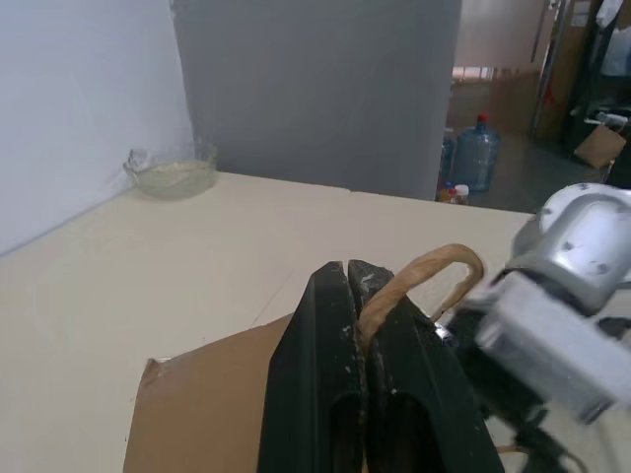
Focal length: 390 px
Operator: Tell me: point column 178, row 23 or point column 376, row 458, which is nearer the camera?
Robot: point column 376, row 458
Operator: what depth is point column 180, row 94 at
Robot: approx. 756 mm
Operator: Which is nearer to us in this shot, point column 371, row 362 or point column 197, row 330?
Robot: point column 371, row 362
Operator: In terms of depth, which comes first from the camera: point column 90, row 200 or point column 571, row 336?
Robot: point column 571, row 336
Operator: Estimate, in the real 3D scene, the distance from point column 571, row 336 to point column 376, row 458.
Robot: approx. 109 mm
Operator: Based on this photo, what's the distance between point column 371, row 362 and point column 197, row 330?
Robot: approx. 357 mm
